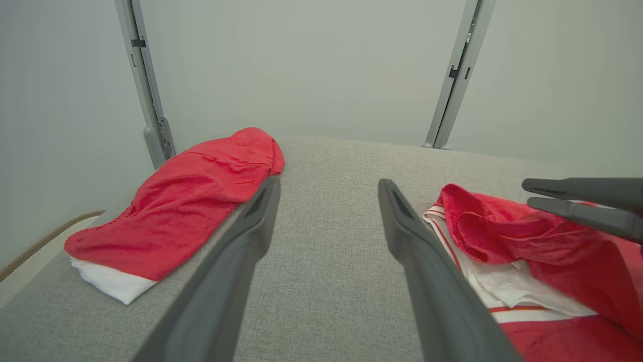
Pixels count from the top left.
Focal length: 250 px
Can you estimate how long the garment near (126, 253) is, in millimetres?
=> 259 millimetres
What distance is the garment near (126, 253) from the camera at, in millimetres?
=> 218 millimetres
